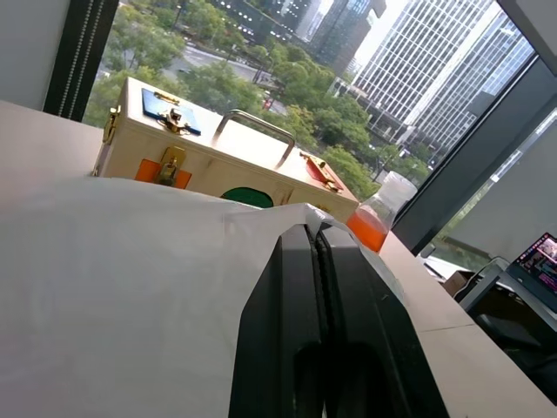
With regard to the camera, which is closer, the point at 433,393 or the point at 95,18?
the point at 433,393

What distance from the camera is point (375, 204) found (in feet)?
1.552

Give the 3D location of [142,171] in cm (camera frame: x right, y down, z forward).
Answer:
(-13.5, -3.8, 34.0)

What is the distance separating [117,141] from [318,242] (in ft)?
0.960

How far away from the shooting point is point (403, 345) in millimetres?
61

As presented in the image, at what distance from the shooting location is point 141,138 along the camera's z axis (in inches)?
12.71

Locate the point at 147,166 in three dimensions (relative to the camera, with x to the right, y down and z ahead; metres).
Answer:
(-0.129, -0.043, 0.338)

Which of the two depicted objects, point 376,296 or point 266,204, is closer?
point 376,296

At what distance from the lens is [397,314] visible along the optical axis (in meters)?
0.065

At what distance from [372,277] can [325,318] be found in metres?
0.014

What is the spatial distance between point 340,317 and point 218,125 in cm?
36.8

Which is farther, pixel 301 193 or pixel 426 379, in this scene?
pixel 301 193

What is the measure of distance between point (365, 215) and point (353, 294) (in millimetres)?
427

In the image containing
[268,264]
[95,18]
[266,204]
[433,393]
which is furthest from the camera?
[95,18]

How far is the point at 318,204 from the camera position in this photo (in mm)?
464

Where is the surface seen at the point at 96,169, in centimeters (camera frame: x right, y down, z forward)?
(-18.5, -4.1, 34.6)

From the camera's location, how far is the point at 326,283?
0.072m

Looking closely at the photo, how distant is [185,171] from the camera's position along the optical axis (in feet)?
1.168

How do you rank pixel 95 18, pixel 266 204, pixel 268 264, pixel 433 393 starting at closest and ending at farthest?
pixel 433 393 → pixel 268 264 → pixel 266 204 → pixel 95 18

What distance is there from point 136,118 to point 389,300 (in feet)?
1.026

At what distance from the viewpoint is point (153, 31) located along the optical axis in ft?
2.749

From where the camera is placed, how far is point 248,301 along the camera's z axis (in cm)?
7.0
